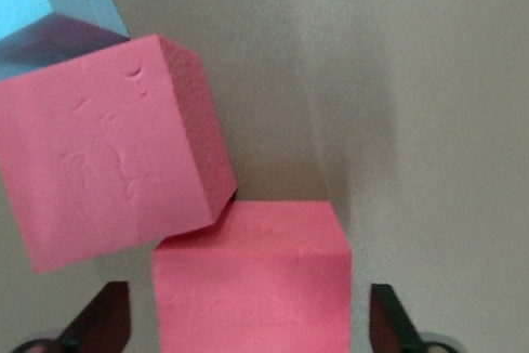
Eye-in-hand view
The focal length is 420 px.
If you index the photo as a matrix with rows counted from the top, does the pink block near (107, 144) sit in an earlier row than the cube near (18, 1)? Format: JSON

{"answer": "no"}

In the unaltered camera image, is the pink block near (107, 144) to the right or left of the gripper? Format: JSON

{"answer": "left"}

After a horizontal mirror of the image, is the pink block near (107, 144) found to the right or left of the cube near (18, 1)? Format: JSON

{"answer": "left"}

